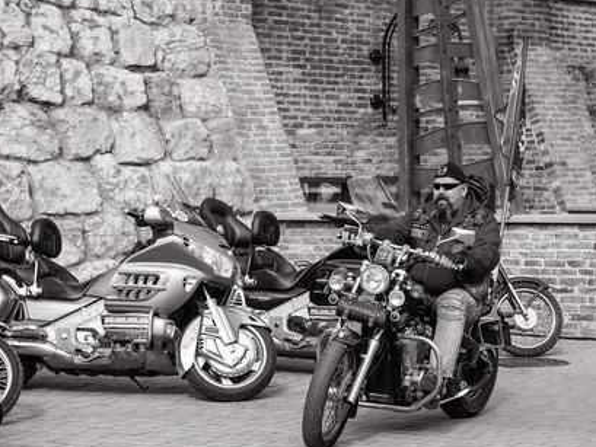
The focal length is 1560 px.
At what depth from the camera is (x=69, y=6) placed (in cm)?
1557

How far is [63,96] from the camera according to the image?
15.2 metres

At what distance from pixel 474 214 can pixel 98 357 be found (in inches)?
106

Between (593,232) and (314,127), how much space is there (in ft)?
19.0

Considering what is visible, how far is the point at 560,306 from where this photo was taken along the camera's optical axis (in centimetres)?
1383

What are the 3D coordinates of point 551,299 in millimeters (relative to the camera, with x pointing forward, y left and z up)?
(13239, -2157, -644)

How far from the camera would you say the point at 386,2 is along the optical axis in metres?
20.0

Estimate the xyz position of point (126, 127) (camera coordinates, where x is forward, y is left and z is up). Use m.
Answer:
(15.73, 1.73, 0.97)

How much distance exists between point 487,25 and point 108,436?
848 cm

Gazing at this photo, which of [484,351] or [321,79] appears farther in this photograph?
[321,79]

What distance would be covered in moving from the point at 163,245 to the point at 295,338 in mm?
1699

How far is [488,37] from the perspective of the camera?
619 inches

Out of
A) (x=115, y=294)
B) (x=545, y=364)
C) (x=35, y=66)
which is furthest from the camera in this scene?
(x=35, y=66)

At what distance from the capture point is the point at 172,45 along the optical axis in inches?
655

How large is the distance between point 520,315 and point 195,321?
3.83m

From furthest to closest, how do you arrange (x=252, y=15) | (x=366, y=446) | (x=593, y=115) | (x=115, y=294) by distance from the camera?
(x=593, y=115)
(x=252, y=15)
(x=115, y=294)
(x=366, y=446)

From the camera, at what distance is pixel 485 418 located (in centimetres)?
946

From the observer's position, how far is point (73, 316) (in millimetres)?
10375

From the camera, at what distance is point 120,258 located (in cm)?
1533

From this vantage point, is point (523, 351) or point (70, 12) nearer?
point (523, 351)

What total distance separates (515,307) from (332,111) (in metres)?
6.79

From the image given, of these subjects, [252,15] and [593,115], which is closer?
[252,15]

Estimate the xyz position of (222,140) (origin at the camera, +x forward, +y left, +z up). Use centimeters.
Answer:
(1669, 81, 89)
